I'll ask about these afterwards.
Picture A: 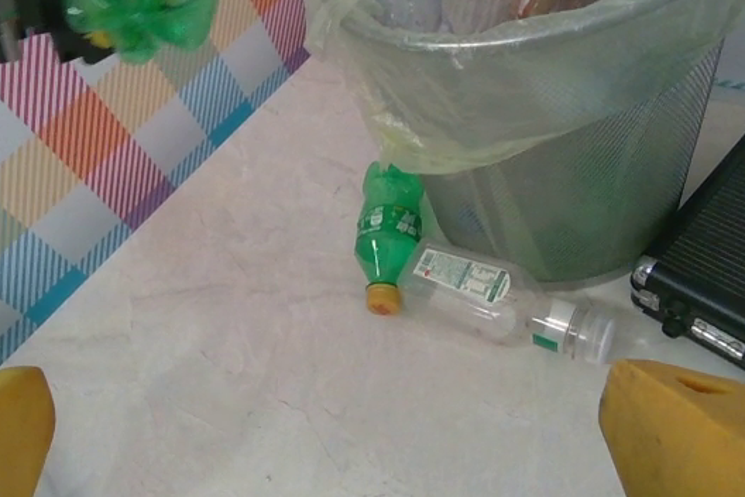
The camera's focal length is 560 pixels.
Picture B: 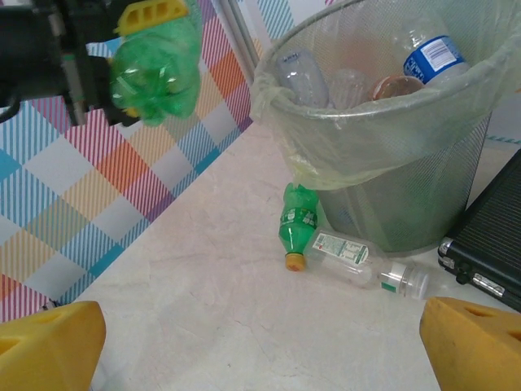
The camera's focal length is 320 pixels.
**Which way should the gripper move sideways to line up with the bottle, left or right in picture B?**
right

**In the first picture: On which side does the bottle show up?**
right

